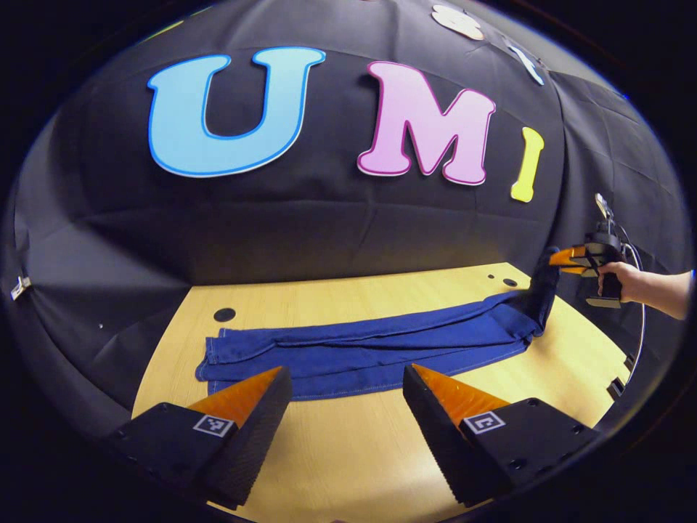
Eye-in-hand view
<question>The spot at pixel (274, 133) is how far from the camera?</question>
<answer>roughly 13.1 inches</answer>
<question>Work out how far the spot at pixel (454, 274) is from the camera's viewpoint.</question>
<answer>roughly 27.8 inches</answer>
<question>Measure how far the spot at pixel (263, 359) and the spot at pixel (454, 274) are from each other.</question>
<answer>roughly 24.7 inches</answer>
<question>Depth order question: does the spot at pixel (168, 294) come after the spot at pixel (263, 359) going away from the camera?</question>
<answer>yes</answer>
